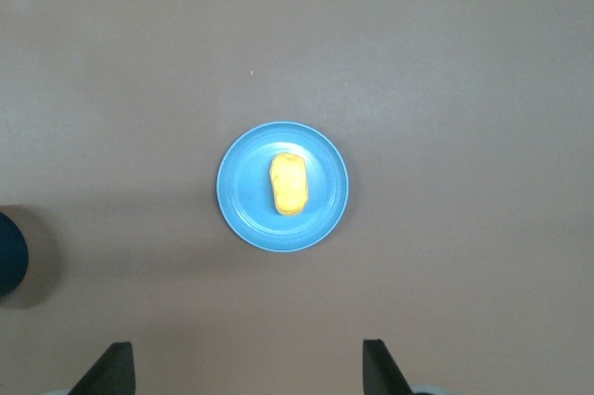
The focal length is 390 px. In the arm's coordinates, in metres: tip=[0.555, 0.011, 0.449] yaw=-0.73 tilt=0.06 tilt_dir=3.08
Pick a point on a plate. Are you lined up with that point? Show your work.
Plate: pixel (244, 186)
Going straight down, the gripper lands at: (276, 205)
Error right in the image: about -0.050 m
Error up in the image: about 0.023 m
Image right, in the arm's axes = (cos(yaw), sin(yaw)) = (cos(-0.73), sin(-0.73)) = (0.745, -0.667)
Image up, in the arm's axes = (-sin(yaw), cos(yaw)) = (0.667, 0.745)
Move = error right * image right + error up * image up = -0.050 * (0.745, -0.667) + 0.023 * (0.667, 0.745) = (-0.022, 0.050) m
New position = tip + move = (0.555, 0.011) + (-0.022, 0.050) = (0.533, 0.061) m
Distance to move = sqrt((-0.022)^2 + 0.050^2) = 0.055 m
Lined up (within 0.02 m)? 0.055 >= 0.02, so no
